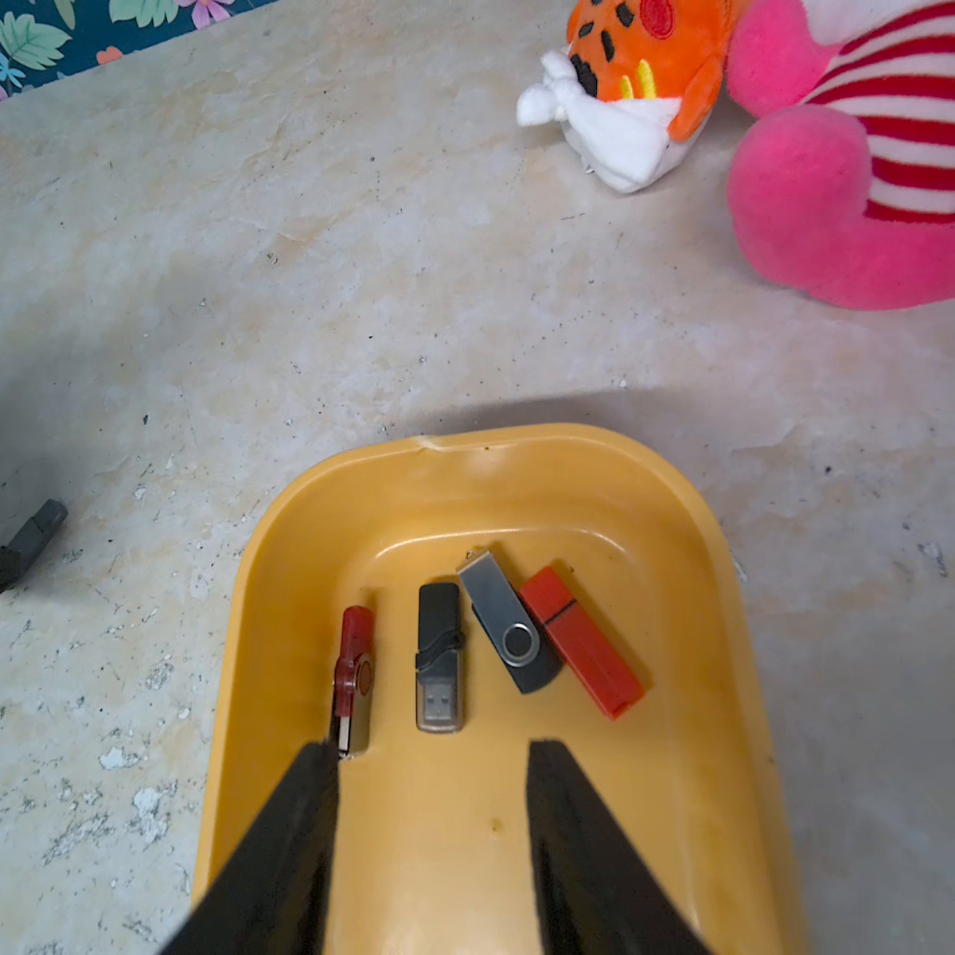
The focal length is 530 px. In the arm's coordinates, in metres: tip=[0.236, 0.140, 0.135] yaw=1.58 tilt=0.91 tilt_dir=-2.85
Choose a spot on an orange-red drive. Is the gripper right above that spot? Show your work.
Orange-red drive: pixel (600, 668)
Spot straight below the gripper: (520, 741)
Gap right in the image ≈ 0.031 m
Gap up in the image ≈ 0.024 m
Image right, in the arm's axes = (cos(yaw), sin(yaw)) = (cos(1.58), sin(1.58)) = (-0.009, 1.000)
Image up, in the arm's axes = (-sin(yaw), cos(yaw)) = (-1.000, -0.009)
Move = gap right × image right + gap up × image up = 0.031 × (-0.009, 1.000) + 0.024 × (-1.000, -0.009) = (-0.024, 0.031) m
New position = tip + move = (0.236, 0.140) + (-0.024, 0.031) = (0.212, 0.171) m
Distance to move = √((-0.024)² + 0.031²) = 0.039 m
Lined up (within 0.02 m)? 0.039 ≥ 0.02, so no
